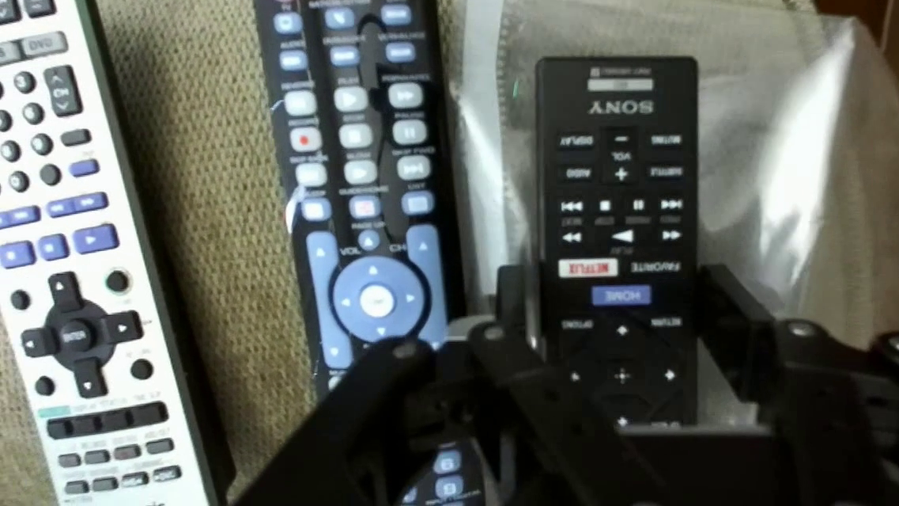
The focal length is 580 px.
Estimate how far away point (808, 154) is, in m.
0.18
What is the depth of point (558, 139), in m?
0.16
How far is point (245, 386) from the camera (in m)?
0.20
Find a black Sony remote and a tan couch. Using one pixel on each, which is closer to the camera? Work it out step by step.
Black Sony remote: at (620, 197), depth ≈ 15.9 cm
Tan couch: at (193, 94), depth ≈ 19.3 cm
Depths: 15.9 < 19.3
Closer to the camera: black Sony remote
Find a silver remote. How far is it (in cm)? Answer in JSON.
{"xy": [87, 253], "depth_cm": 17.2}
